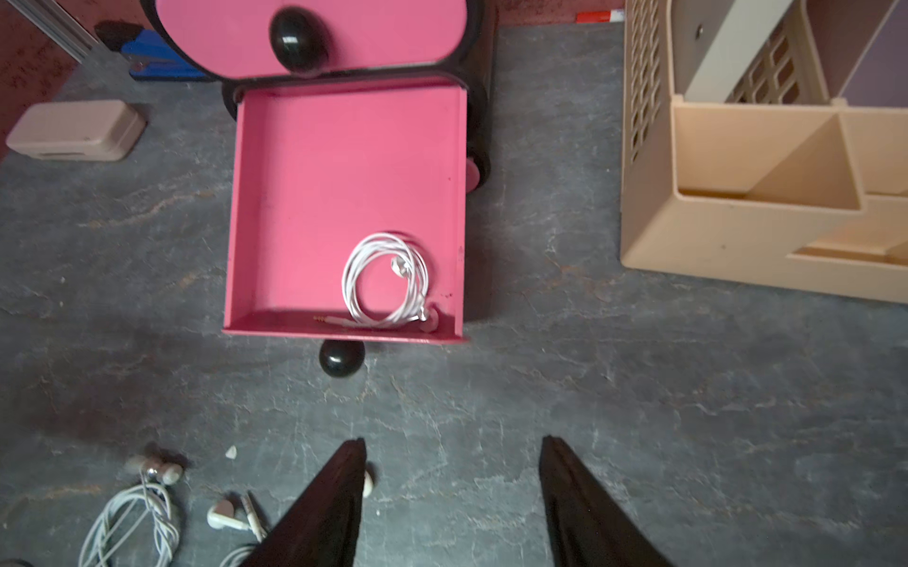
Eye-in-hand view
The TCP must translate sideways to align with the pulled-out pink drawer at (320, 197), by 10.2 centimeters to the left.
The approach depth from the fingertips to the pulled-out pink drawer at (320, 197) is about 18.7 centimeters.
